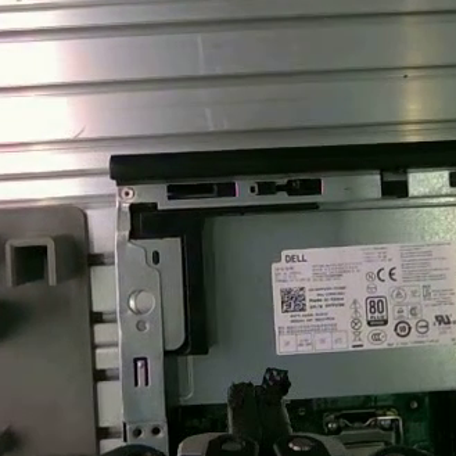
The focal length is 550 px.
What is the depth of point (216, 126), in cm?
38.2
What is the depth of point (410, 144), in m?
0.212
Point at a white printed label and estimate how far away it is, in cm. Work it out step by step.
Location: (355, 297)
Edge pixels: (365, 245), (371, 348)
Size in the image = sqrt((371 - 365)**2 + (348 - 245)**2) = 103 px
Real size ~ 4.2 cm
Distance = focal length * real size / size in the image = 550 * 4.2 / 103 = 22.4 cm
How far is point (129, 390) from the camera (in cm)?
20.7
